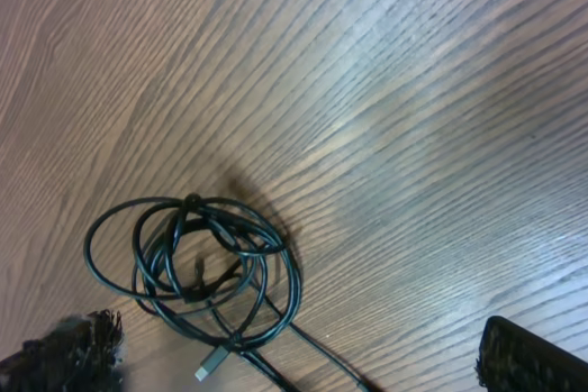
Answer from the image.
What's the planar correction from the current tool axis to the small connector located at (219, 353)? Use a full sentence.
It's 3.3 inches left and 8.3 inches down in the gripper's frame.
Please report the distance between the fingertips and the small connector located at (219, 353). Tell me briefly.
The small connector located at (219, 353) is 11.6 inches away.
